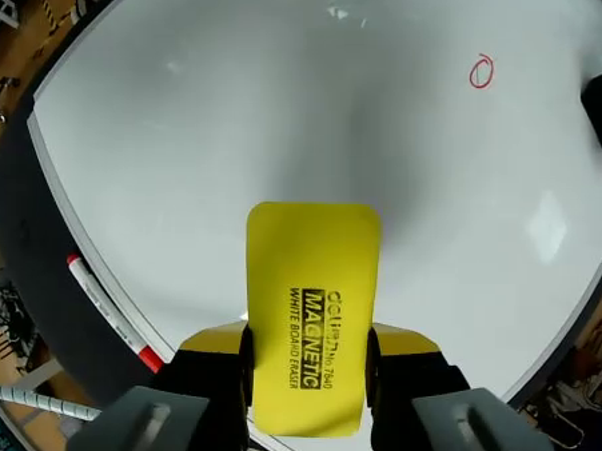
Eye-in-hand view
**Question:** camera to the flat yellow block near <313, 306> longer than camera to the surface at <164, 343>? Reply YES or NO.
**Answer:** NO

